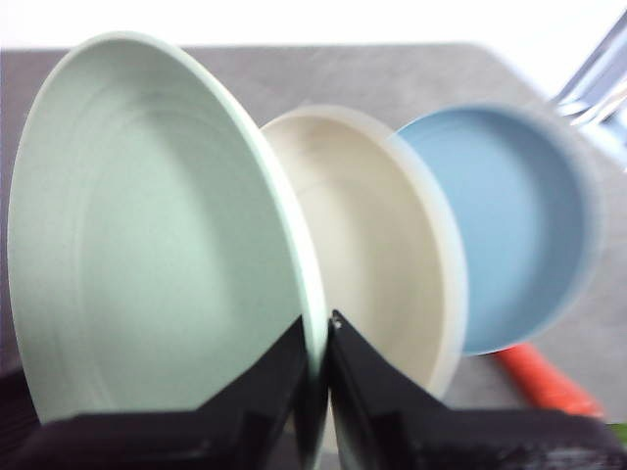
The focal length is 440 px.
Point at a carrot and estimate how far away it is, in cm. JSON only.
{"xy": [545, 386], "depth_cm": 39.8}
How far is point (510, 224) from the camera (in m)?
0.351
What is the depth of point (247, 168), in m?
0.142
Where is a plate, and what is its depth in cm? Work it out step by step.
Location: (512, 183)
Opposite edges: (477, 105), (544, 327)
Span in pixels = √((544 - 477)² + (327 - 105)²) = 232 px
Real span ≈ 17.5 cm
Distance from the camera = focal length × real span / span in pixels = 440 × 17.5 / 232 = 33.2 cm
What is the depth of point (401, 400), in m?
0.082
